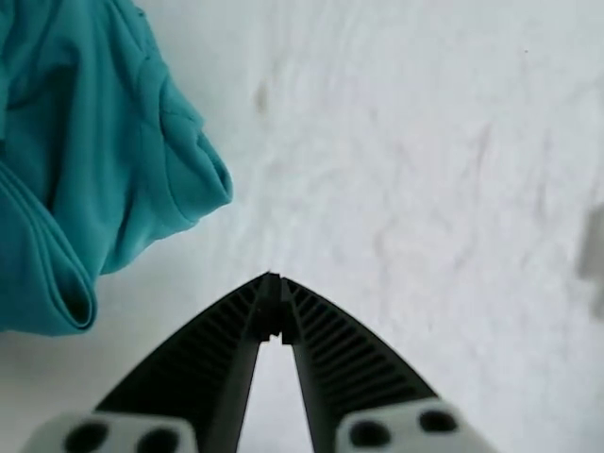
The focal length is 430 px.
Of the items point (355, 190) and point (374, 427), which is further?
point (355, 190)

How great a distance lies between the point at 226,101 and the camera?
0.152m

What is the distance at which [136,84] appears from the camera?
5.27 inches

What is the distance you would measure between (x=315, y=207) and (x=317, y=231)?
10 mm

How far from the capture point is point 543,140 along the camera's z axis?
159 millimetres

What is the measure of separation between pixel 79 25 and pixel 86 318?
0.095 metres

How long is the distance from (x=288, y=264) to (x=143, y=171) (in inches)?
2.64

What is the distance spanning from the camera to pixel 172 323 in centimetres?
18.4

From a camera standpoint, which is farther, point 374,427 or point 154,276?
point 154,276

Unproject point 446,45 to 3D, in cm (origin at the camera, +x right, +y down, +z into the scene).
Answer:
(5.2, -5.9, 14.6)

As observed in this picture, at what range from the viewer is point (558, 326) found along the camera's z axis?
7.35 inches

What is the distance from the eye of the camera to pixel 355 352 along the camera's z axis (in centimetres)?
9.7

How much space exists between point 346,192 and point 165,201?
0.219ft

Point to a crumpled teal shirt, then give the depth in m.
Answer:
(86, 170), 0.139 m

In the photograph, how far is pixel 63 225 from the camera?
141 mm

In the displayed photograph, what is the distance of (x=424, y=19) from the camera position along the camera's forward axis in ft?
0.468

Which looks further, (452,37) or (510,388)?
(510,388)

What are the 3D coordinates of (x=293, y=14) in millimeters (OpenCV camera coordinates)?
(1, -68, 142)
